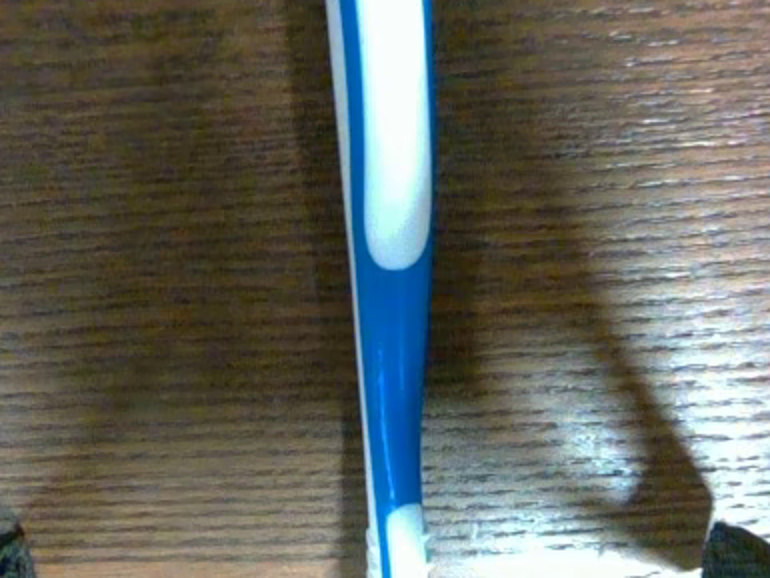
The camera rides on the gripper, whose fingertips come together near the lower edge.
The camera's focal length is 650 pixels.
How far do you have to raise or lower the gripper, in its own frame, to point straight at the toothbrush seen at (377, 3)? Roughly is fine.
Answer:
up: 0.07m
